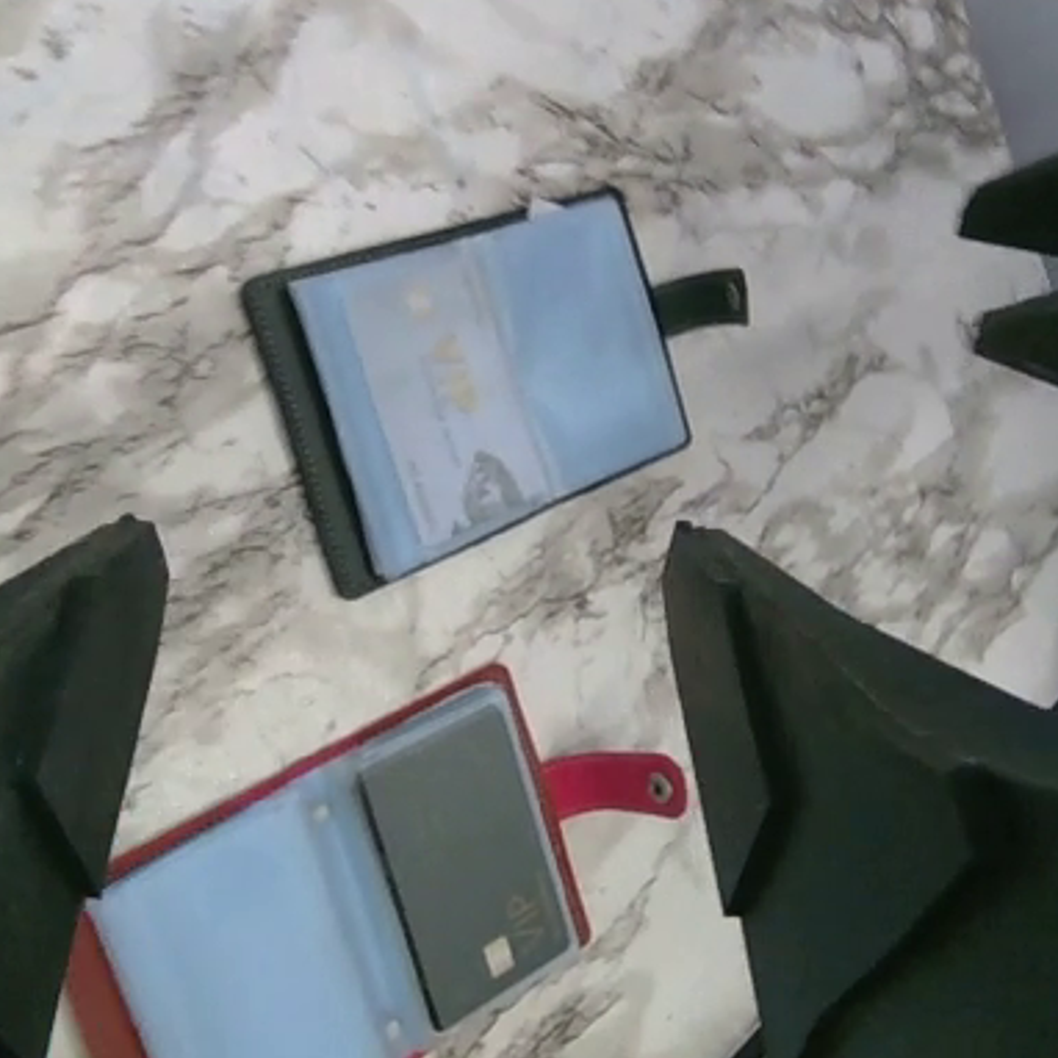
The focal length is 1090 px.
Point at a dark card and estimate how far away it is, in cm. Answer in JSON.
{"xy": [447, 801], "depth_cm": 33.9}
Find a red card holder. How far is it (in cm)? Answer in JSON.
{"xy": [139, 956], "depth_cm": 28.8}
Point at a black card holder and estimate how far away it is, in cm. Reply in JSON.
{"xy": [707, 297], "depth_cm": 41.0}
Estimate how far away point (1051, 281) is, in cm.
58.1
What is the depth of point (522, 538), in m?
0.38
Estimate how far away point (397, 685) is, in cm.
34.8
